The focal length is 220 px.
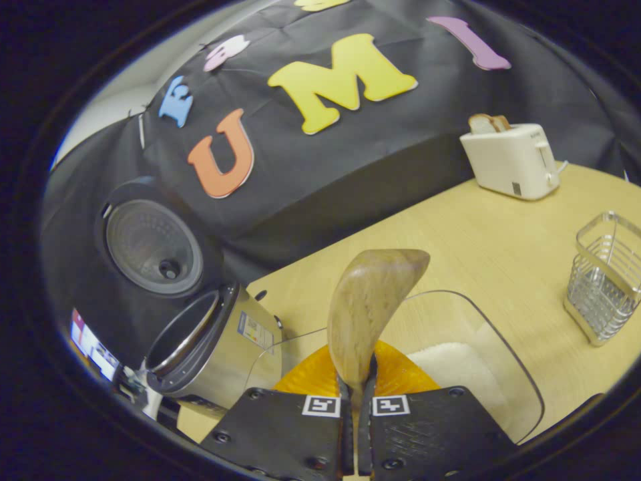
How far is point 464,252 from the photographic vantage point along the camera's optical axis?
316 mm

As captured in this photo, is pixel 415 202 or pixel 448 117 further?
pixel 415 202

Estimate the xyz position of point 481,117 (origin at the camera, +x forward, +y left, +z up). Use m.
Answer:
(0.315, -0.336, 0.329)

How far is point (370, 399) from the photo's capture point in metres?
0.062

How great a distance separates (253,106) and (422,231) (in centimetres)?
67.8

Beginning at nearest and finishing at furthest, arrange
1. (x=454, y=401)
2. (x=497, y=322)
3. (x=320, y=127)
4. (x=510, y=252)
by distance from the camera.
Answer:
(x=454, y=401) < (x=497, y=322) < (x=510, y=252) < (x=320, y=127)

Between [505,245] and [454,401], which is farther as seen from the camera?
[505,245]

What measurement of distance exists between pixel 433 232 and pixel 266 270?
66.8cm

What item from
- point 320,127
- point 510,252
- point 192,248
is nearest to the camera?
point 510,252

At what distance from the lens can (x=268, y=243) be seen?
2.647 feet

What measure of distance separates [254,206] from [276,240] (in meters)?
0.160

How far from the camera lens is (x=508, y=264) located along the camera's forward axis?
0.757ft

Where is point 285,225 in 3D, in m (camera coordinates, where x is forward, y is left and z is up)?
(0.746, 0.120, 0.060)

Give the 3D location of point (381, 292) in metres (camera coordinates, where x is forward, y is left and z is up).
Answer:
(0.080, -0.023, -0.022)

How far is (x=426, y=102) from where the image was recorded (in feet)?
1.396

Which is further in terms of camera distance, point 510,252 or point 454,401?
point 510,252

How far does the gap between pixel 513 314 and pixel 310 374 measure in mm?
239

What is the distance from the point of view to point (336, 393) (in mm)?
72

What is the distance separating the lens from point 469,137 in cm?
36.9

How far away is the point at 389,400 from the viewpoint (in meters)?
0.058

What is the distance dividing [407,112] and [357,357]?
0.623 metres

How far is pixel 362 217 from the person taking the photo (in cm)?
66.0

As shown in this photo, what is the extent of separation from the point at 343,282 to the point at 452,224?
0.428 meters
